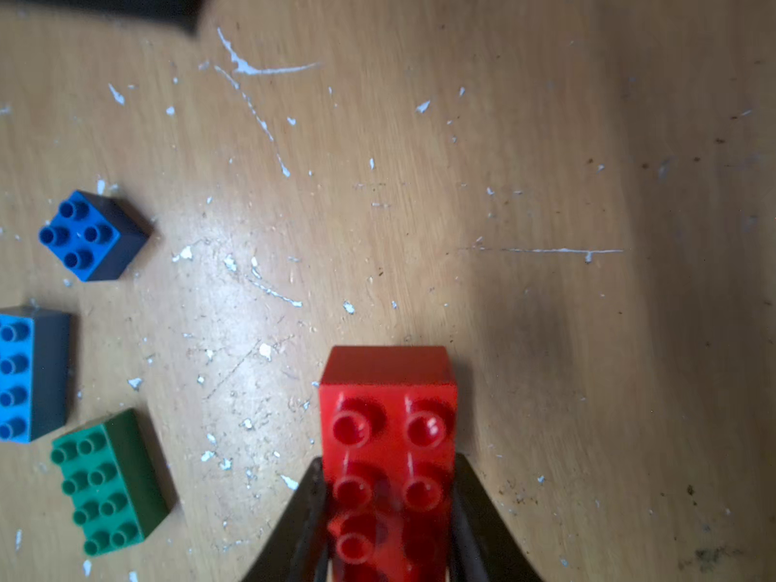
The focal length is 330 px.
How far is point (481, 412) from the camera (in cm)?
17.8
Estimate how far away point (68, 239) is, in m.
0.17
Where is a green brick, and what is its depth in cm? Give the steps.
Pixel: (102, 457)
Edge pixels: (89, 424), (131, 544)
Size in the image = √((131 − 89)² + (544 − 424)²) = 127 px
Actual size ≈ 6.4 cm
Distance = focal length × actual size ÷ size in the image = 330 × 6.4 ÷ 127 = 16.6 cm
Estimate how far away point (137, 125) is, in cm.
18.2
